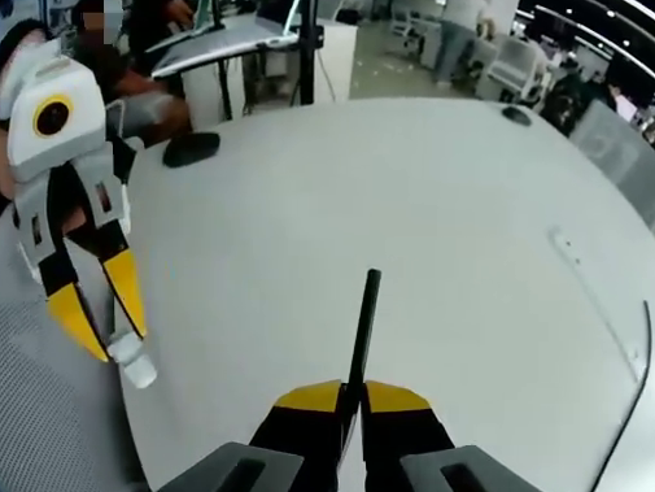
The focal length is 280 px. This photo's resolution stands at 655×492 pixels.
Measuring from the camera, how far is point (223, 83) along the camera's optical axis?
1153mm

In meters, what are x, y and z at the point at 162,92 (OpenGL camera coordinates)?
(-0.774, 0.706, -0.958)

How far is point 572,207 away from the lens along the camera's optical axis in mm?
381

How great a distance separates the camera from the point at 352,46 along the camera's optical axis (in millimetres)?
1532

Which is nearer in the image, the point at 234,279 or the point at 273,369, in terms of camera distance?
the point at 273,369

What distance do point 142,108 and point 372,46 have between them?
4.177 metres

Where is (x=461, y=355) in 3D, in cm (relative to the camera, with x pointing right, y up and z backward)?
(12.5, -10.3, -22.2)

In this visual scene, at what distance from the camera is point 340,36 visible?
1.443 m

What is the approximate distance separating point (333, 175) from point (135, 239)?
0.278m

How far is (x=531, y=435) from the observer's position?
16.2 centimetres

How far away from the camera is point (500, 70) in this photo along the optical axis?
190.8 centimetres

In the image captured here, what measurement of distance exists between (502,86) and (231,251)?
9.724ft

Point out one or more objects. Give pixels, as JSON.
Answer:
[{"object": "cable", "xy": [369, 317]}, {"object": "gland", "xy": [138, 369]}]

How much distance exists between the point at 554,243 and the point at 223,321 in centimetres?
45.7

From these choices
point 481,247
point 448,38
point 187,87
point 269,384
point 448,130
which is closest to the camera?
point 269,384

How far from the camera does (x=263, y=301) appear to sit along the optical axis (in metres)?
0.250

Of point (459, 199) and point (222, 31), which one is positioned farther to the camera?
point (222, 31)

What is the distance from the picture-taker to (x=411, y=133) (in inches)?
18.21
